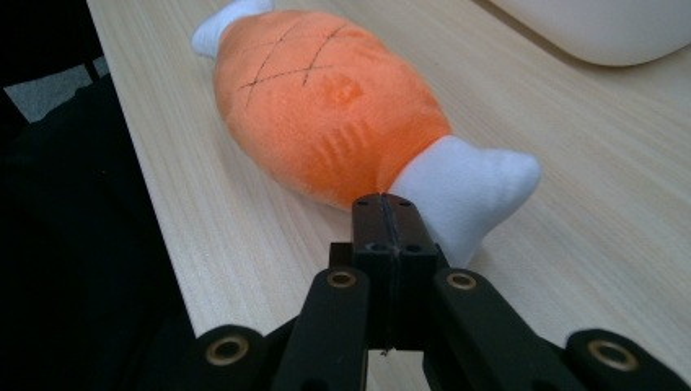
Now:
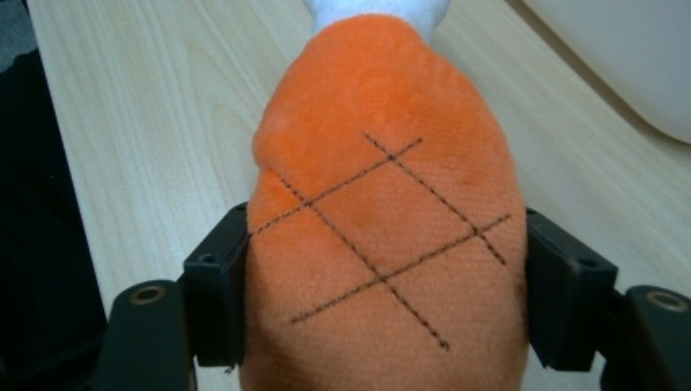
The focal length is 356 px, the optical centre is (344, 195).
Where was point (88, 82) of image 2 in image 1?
[141, 73]
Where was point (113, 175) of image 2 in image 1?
[160, 131]
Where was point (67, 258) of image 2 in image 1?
[112, 236]
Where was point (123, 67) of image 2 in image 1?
[167, 61]
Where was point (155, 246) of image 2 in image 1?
[193, 174]
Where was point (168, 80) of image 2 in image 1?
[202, 66]
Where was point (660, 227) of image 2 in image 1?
[591, 127]
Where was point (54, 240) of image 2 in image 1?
[102, 222]
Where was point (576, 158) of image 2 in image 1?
[521, 88]
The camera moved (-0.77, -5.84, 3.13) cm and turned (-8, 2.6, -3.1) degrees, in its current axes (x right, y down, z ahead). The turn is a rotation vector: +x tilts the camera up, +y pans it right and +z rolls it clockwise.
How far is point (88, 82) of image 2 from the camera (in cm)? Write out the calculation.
Match in image 1: (141, 73)
Lens distortion: small
Without the rotation = (141, 73) rotated by (8, -2.6, 3.1) degrees = (114, -3)
Shift in y = -3 - 82 = -85 px
Pixels from centre = -3 - 195 = -198 px
Depth = (focal length × move down - pixels from centre × move ahead) / shift = (356 × (-5.84) - (-198) × 3.13) / (-85) = (-2079.04 - (-619.74)) / (-85) = -1459.3 / (-85) = 17.2 cm
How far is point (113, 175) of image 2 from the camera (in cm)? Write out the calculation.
Match in image 1: (160, 131)
Lens distortion: small
Without the rotation = (160, 131) rotated by (8, -2.6, 3.1) degrees = (137, 65)
Shift in y = 65 - 175 = -110 px
Pixels from centre = 65 - 195 = -130 px
Depth = (focal length × move down - pixels from centre × move ahead) / shift = (356 × (-5.84) - (-130) × 3.13) / (-110) = (-2079.04 - (-406.9)) / (-110) = -1672.14 / (-110) = 15.2 cm
